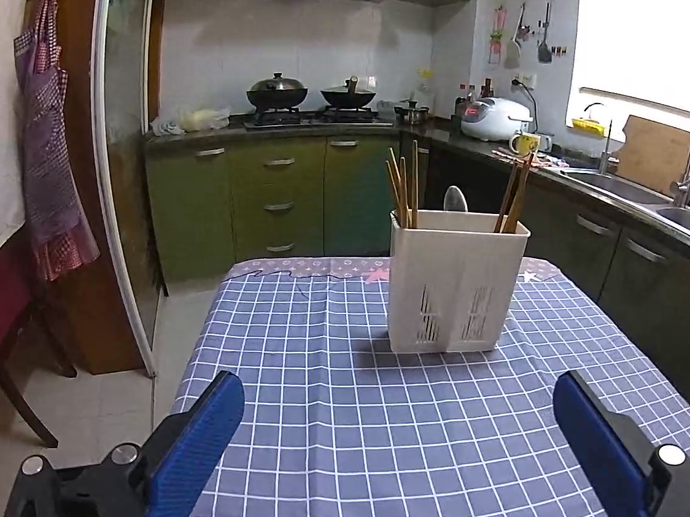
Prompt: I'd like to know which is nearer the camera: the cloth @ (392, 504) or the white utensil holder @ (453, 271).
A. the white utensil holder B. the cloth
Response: B.

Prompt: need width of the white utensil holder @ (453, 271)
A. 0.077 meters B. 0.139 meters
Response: B.

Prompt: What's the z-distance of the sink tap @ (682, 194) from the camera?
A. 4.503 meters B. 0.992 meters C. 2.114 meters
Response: B.

